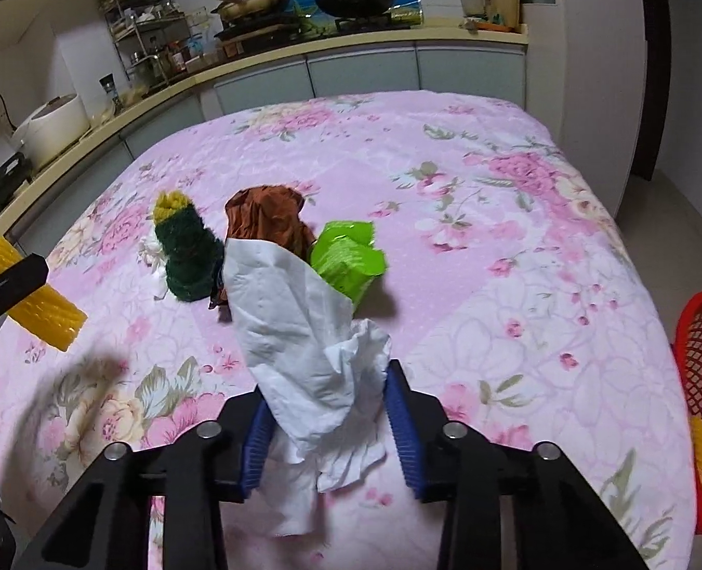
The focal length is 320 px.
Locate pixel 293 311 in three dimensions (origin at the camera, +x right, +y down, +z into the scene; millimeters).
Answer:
(-17, 8, 92)

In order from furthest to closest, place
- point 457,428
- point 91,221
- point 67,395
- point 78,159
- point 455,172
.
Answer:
point 78,159, point 91,221, point 455,172, point 67,395, point 457,428

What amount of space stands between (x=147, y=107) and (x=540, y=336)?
1.067 meters

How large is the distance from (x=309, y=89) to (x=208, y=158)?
2.529 feet

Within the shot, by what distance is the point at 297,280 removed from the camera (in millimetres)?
99

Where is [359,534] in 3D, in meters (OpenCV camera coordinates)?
(0.005, 0.090, 0.089)

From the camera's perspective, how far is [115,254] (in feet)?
0.835

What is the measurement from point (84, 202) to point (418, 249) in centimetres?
78.9

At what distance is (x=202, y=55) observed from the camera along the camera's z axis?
100.7cm

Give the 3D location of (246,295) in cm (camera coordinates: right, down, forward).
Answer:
(-3.1, 0.3, 9.0)

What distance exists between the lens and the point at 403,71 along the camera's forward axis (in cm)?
87.0

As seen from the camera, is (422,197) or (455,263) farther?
(422,197)

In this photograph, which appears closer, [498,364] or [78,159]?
[498,364]

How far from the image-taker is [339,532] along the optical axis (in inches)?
3.58

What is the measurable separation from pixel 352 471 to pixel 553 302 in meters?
0.126

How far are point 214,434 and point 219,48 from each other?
171.1 centimetres

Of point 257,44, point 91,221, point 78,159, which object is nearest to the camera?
point 91,221

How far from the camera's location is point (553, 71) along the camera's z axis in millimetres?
618

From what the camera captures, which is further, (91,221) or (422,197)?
(91,221)

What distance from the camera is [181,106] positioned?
879 millimetres

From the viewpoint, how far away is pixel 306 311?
98 millimetres

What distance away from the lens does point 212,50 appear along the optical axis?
3.639ft

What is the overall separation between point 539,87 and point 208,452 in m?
1.142
